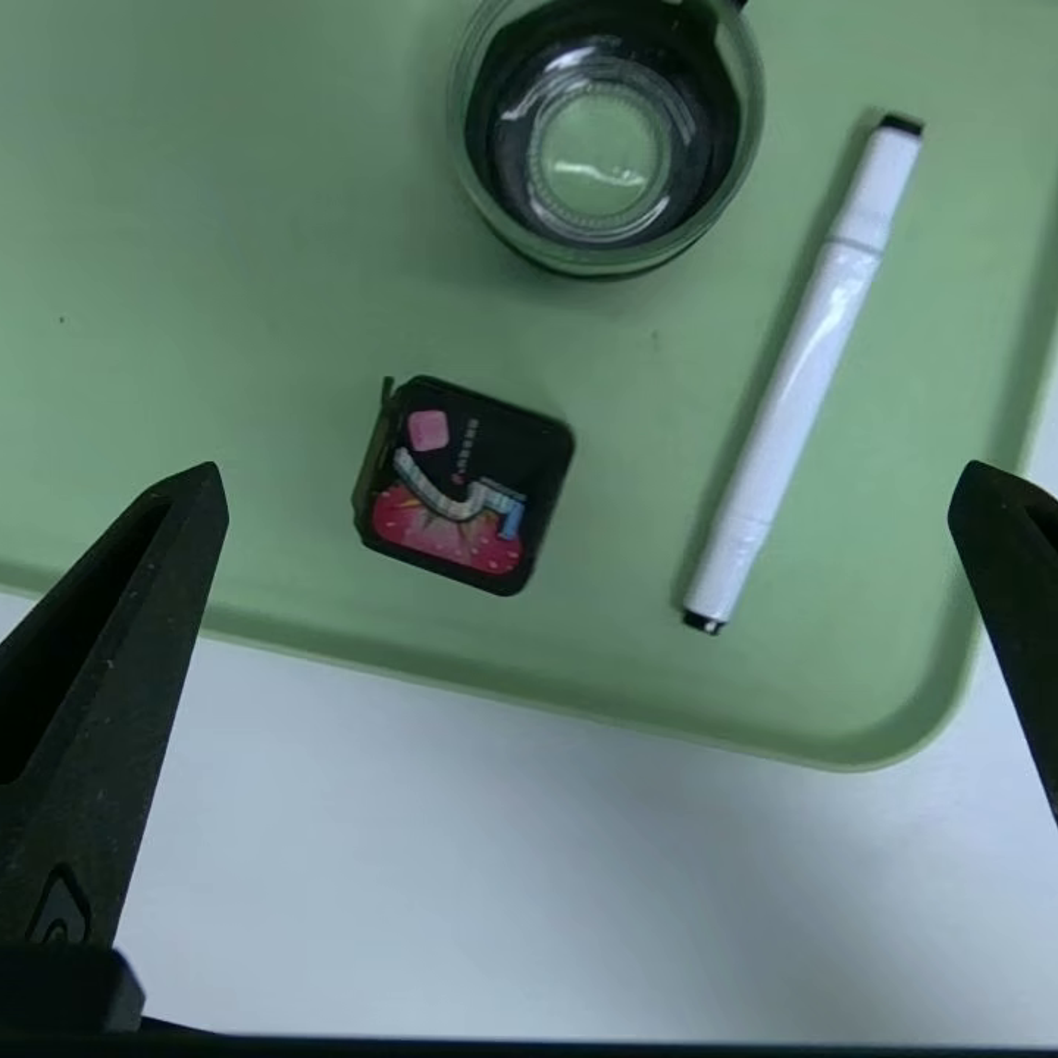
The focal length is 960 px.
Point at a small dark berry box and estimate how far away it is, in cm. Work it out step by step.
Position in the image: (466, 460)
Edges: (368, 453), (550, 515)
Span in the image = √((550 - 368)² + (515 - 453)²) = 192 px
Real span ≈ 4.3 cm
Distance = focal length × real span / span in the image = 960 × 4.3 / 192 = 21.5 cm
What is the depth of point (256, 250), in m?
0.289
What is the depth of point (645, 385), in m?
0.285
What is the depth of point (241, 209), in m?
0.288
